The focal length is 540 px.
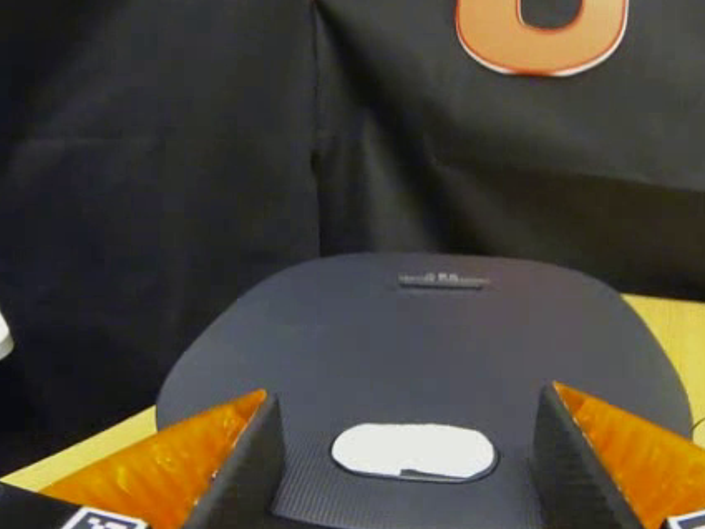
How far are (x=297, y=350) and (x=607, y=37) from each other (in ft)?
2.092

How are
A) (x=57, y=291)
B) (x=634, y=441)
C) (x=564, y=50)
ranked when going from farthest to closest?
(x=57, y=291) > (x=564, y=50) > (x=634, y=441)

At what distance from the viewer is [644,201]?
612 millimetres

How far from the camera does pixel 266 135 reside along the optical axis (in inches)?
35.71

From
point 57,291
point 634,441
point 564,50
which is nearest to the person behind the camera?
point 634,441

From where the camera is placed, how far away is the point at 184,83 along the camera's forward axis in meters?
0.807

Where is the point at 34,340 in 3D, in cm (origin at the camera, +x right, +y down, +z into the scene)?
(-57.6, 17.8, 82.9)

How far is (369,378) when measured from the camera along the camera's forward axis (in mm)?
199

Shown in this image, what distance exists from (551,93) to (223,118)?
54.2 cm

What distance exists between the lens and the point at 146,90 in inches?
30.80

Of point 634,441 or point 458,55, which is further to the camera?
point 458,55

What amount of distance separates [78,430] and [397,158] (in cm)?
86.0

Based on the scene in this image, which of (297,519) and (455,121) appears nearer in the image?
(297,519)

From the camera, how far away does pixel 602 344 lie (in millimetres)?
206

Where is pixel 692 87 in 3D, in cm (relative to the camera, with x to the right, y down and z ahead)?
(42.8, -24.2, 53.0)

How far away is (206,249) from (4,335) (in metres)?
0.488

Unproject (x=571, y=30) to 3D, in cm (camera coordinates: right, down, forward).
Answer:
(29.8, -35.9, 61.3)

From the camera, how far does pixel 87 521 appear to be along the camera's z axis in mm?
79

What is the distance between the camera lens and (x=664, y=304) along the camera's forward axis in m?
0.621

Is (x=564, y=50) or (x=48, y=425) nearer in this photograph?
(x=564, y=50)

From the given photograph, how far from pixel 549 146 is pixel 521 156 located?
4.4cm

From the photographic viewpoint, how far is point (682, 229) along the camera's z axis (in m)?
0.596

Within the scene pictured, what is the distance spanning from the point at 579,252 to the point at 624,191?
4.97 inches
